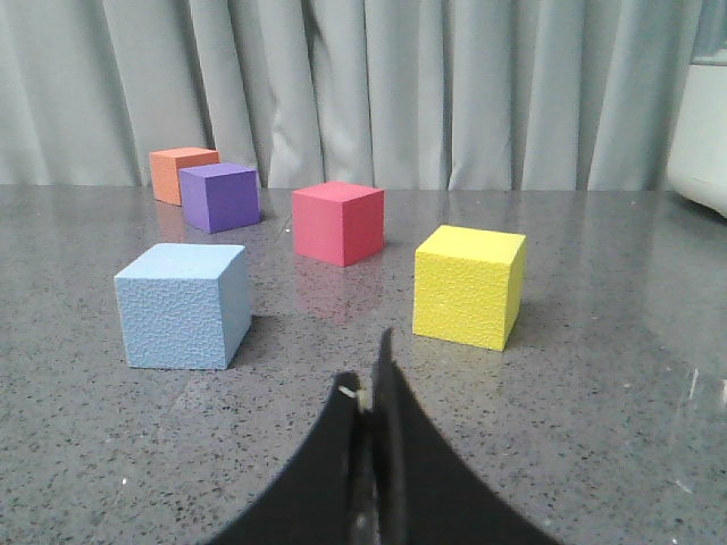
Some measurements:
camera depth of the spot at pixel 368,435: 9.3 cm.
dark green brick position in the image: No dark green brick in this image.
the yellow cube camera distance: 34.7 cm.
